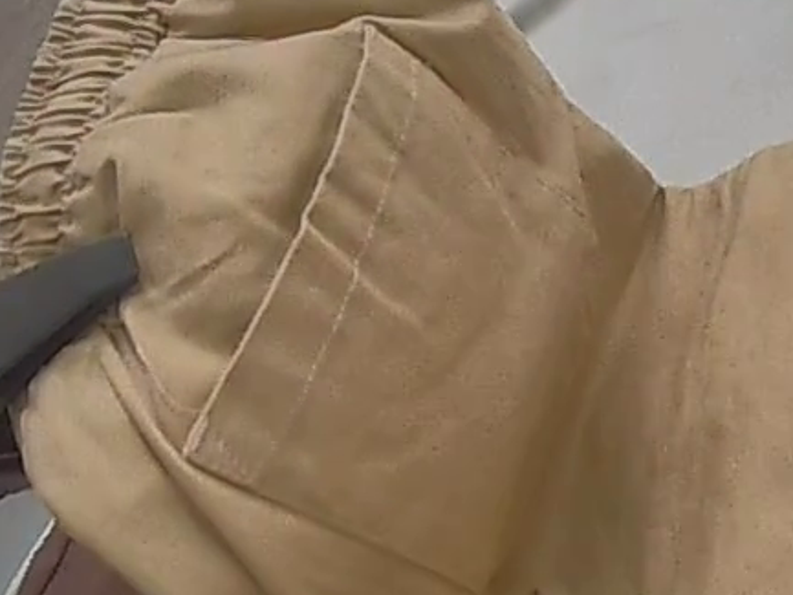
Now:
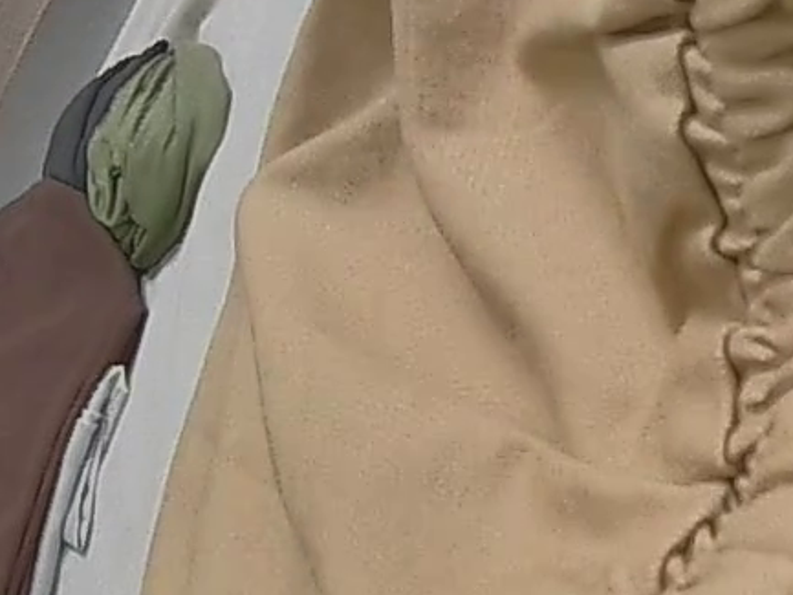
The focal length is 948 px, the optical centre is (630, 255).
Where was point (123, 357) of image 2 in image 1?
hidden
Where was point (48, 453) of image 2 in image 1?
hidden
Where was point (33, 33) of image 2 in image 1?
hidden
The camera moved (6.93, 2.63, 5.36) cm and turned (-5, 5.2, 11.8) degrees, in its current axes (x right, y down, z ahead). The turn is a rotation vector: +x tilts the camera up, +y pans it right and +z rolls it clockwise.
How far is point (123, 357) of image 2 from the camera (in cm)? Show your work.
In image 1: hidden, so can't triangulate
Depth ≈ 42.1 cm
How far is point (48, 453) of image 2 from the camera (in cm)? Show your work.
In image 1: hidden, so can't triangulate
Depth ≈ 39.6 cm
